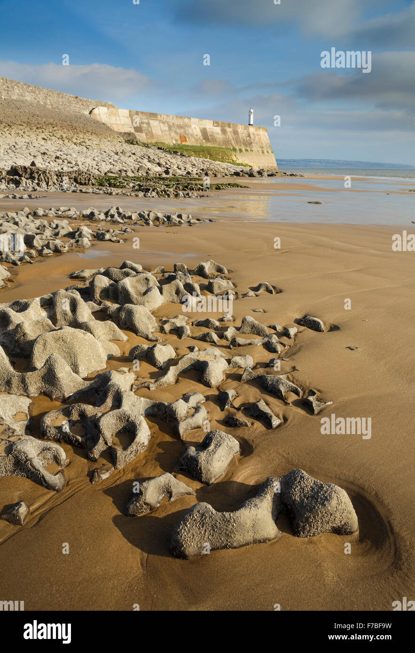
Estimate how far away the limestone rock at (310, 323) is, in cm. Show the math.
Edge pixels: (296, 320), (324, 329)
Actual size ≈ 34.8 cm
Size in pixels = sqrt((324 - 296)^2 + (329 - 320)^2) = 29 px
Focal length ≈ 390 px
Depth = focal length * actual size / size in pixels = 390 * 34.8 / 29 = 468.0 cm
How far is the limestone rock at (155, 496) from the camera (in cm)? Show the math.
Edge pixels: (126, 513), (190, 487)
Actual size ≈ 37.9 cm
Size in pixels = sqrt((190 - 126)^2 + (513 - 487)^2) = 69 px
Depth = focal length * actual size / size in pixels = 390 * 37.9 / 69 = 214.2 cm
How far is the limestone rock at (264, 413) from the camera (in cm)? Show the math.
Edge pixels: (253, 403), (274, 428)
Actual size ≈ 24.1 cm
Size in pixels = sqrt((274 - 253)^2 + (428 - 403)^2) = 33 px
Depth = focal length * actual size / size in pixels = 390 * 24.1 / 33 = 284.8 cm
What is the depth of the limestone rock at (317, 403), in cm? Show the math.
Edge pixels: (312, 414), (331, 401)
Actual size ≈ 18.3 cm
Size in pixels = sqrt((331 - 312)^2 + (414 - 401)^2) = 23 px
Depth = focal length * actual size / size in pixels = 390 * 18.3 / 23 = 310.3 cm
